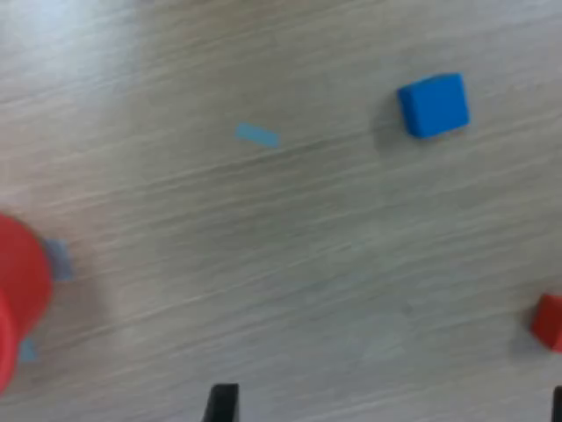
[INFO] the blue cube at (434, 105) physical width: 3.2 cm
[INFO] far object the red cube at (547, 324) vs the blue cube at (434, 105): the red cube
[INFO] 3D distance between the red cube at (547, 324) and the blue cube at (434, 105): 15.0 cm
